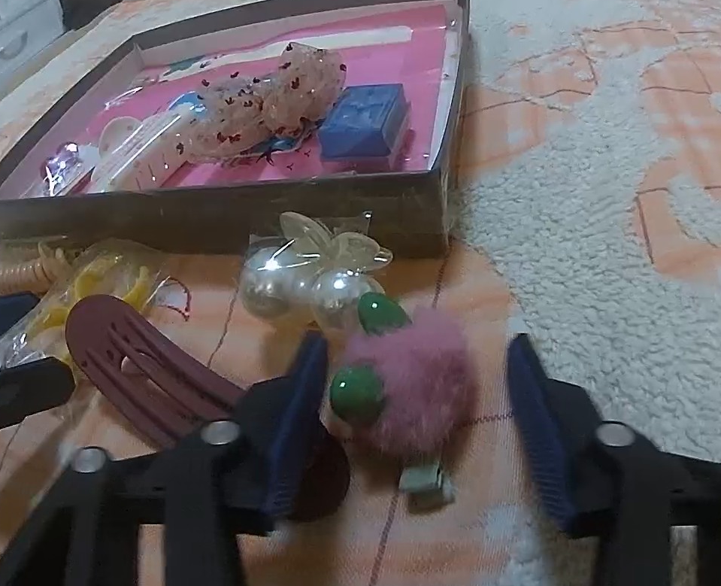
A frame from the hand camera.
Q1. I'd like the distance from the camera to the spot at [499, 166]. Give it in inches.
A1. 7.2

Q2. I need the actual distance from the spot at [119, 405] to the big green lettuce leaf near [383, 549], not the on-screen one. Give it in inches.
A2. no big green lettuce leaf in this image

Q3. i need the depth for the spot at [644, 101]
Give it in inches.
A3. 7.3

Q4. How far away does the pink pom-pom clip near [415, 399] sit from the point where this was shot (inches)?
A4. 4.1

